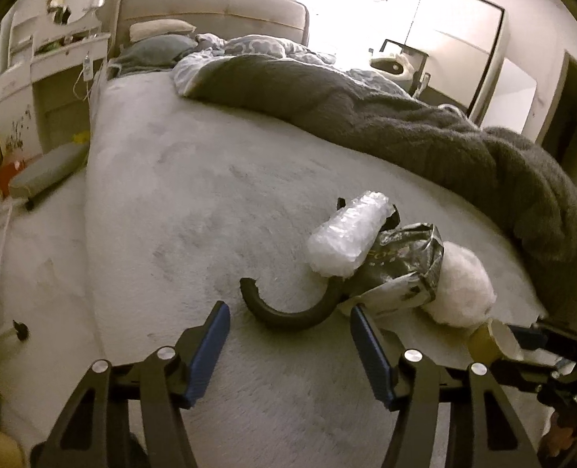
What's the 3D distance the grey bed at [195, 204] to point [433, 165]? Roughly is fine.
Straight line: 12 inches.
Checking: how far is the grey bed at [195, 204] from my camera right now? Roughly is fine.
Estimated at 7 inches.
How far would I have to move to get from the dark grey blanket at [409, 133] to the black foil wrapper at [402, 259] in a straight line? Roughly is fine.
About 10 inches.
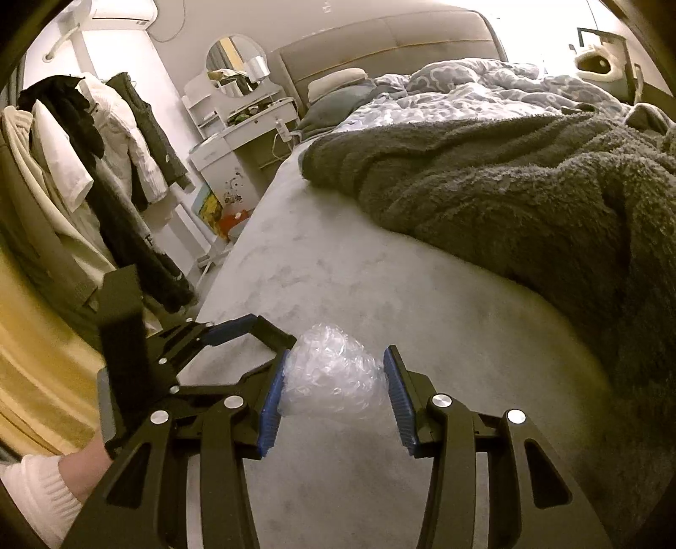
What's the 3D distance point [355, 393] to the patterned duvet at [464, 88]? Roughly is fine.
Straight line: 42 inches.
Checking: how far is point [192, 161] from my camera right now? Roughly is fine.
Estimated at 55 inches.
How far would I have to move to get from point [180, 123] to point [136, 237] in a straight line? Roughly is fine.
About 52 inches.
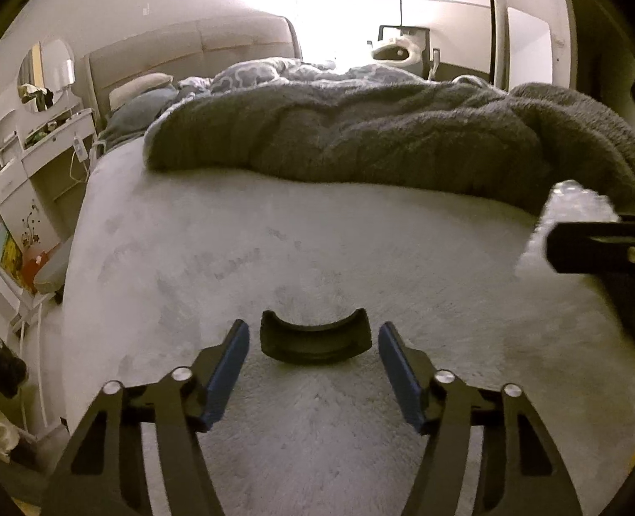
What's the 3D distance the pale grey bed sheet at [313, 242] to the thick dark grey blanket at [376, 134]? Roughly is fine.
Straight line: 5 inches.
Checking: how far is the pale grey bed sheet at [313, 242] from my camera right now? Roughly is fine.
Estimated at 7 inches.
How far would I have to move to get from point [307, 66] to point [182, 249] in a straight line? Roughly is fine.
About 57 inches.
